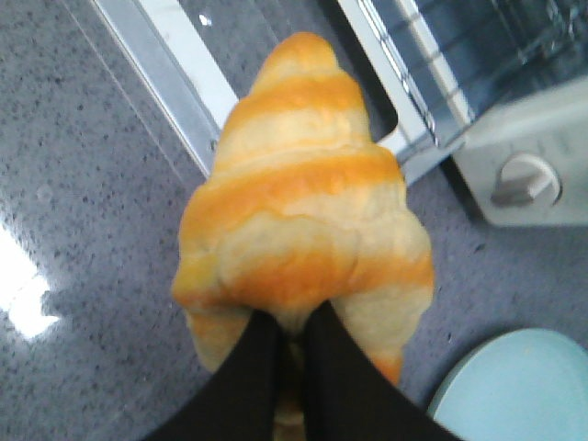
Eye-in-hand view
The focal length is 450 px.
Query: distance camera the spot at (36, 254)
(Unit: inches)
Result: About 9.5 in.
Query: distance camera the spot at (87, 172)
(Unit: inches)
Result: About 10.0 in.
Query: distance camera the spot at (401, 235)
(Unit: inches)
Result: About 4.5 in.
